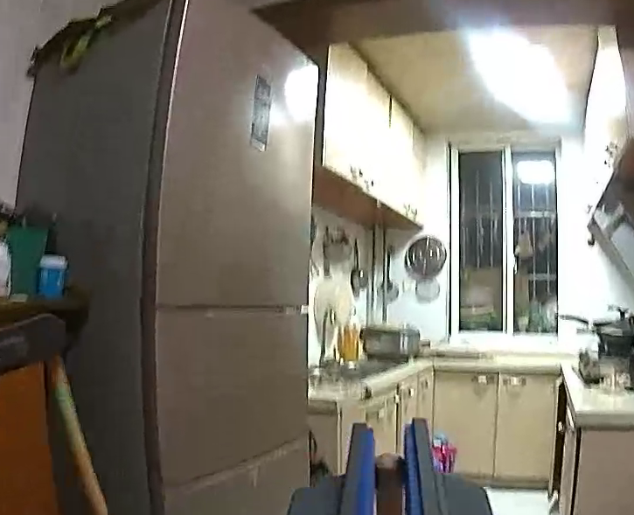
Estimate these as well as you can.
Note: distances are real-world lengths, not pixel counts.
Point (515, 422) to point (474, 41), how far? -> 2.11 m
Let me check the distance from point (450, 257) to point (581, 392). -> 1.90 m
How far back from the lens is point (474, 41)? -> 2.31 m
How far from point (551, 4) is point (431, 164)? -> 2.22 m
